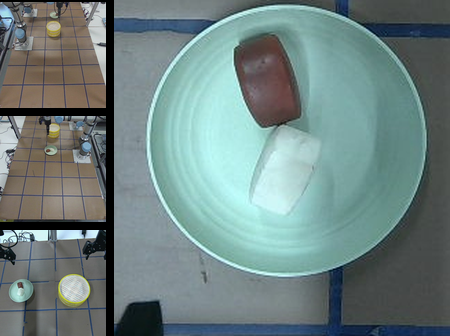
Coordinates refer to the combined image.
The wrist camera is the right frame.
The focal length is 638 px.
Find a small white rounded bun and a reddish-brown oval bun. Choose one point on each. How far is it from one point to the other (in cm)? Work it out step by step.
Small white rounded bun: pixel (284, 170), depth ~ 43.3 cm
Reddish-brown oval bun: pixel (268, 79), depth ~ 43.2 cm
Gap across the image ~ 6.2 cm
Depth gap = 43.3 - 43.2 = 0.1 cm
Total distance = sqrt(gap across the image**2 + depth gap**2) = sqrt(6.2**2 + 0.1**2) = 6.2 cm
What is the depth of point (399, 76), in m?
0.451
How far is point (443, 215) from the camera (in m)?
0.494
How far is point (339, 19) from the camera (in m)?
0.441
